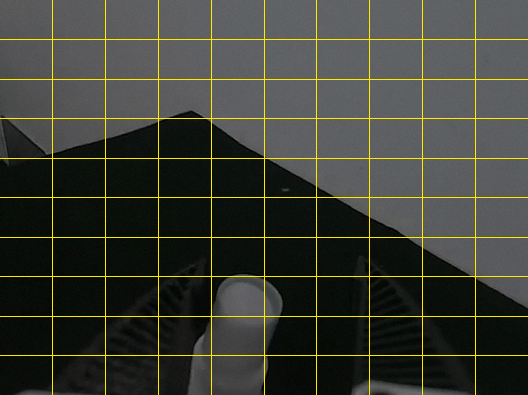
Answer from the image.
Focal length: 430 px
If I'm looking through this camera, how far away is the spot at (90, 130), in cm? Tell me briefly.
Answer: Somewhere near 80.9 cm.
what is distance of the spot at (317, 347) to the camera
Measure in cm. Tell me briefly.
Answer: The depth is 28.3 cm.
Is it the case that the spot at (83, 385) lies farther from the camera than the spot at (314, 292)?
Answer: Nope.
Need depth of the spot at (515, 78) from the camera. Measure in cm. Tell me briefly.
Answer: Looks like 31.7 cm.
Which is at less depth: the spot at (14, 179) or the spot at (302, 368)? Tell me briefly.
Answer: That's the spot at (302, 368).
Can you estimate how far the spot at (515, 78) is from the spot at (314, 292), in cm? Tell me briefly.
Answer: Somewhere around 21.4 cm.
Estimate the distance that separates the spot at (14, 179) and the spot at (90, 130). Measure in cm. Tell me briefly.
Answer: Somewhere around 48.0 cm.
